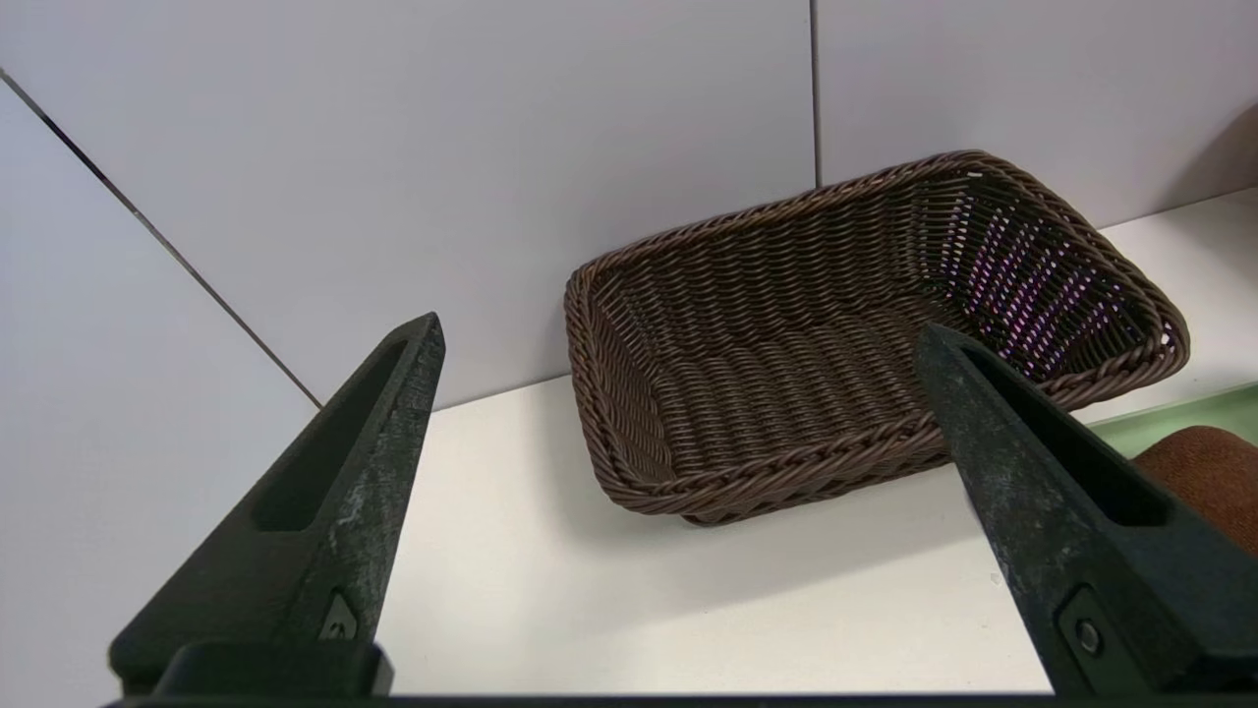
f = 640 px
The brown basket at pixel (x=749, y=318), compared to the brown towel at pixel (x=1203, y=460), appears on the left side in the image.
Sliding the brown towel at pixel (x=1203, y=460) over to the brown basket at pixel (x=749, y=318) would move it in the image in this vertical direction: up.
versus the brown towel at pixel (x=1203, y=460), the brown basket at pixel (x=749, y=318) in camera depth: farther
